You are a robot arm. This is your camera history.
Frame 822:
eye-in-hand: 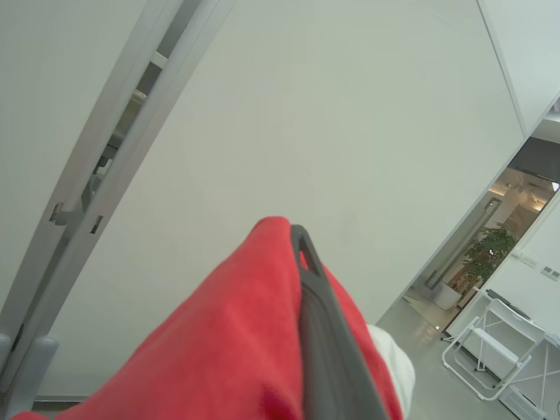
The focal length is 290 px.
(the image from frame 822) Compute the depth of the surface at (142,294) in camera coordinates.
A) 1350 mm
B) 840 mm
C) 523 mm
C)
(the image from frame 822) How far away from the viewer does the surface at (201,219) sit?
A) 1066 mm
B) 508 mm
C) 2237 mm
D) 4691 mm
B)
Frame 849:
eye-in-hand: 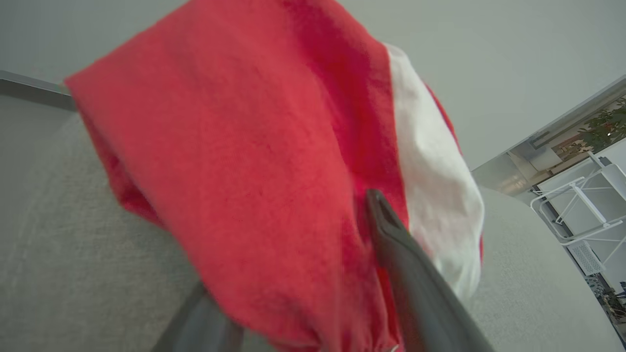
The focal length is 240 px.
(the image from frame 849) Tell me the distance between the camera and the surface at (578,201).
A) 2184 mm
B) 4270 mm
A)
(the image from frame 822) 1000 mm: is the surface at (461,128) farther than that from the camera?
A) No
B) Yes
A)
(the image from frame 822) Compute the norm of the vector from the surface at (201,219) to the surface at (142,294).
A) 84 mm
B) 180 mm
B)
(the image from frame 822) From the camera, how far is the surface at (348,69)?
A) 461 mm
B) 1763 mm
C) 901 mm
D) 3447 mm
A)
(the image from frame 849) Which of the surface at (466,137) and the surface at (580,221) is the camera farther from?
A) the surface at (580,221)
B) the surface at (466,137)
A)
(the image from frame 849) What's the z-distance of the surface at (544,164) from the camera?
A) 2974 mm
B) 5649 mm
A)
